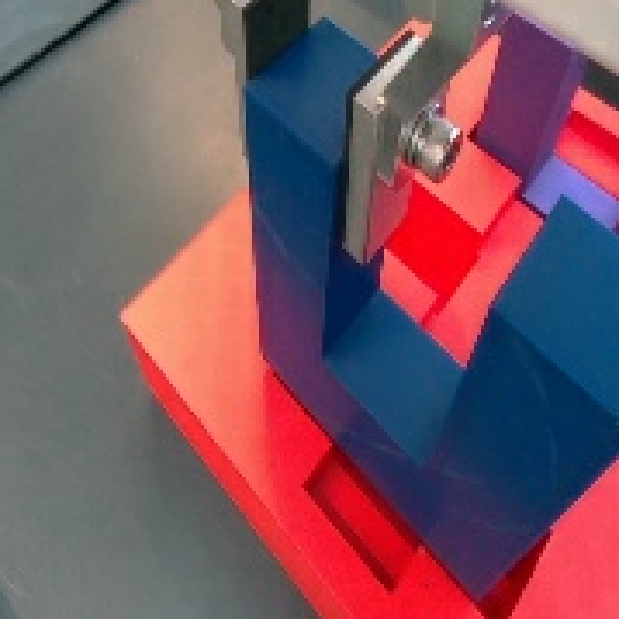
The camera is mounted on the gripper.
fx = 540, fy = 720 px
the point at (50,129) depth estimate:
0.346 m.
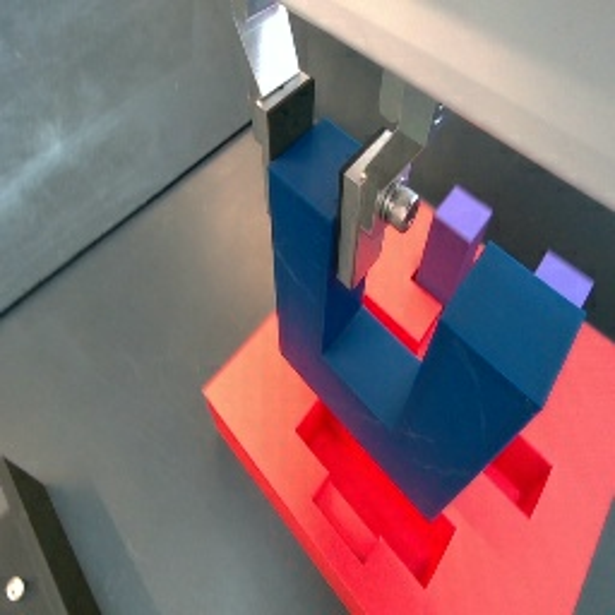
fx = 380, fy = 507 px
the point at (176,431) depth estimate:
0.309 m.
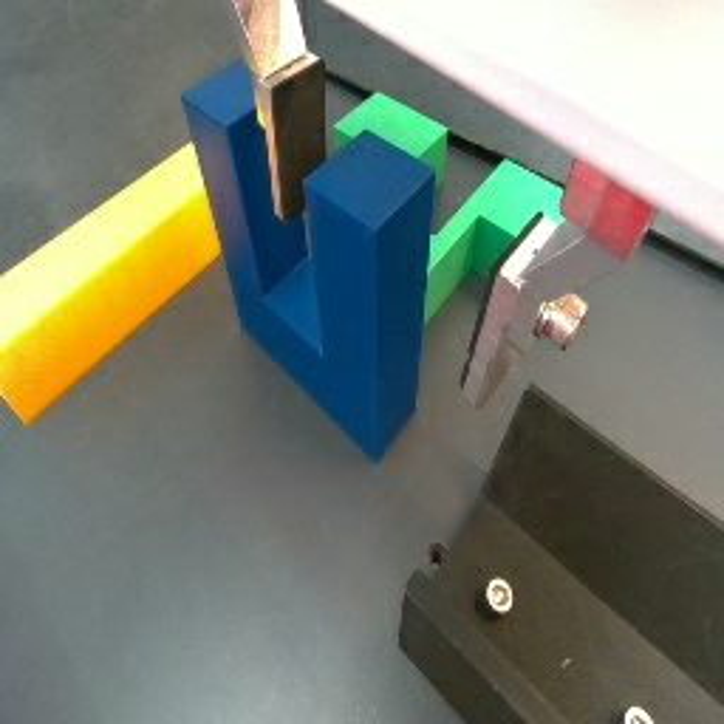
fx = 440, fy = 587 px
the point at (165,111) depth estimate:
0.317 m.
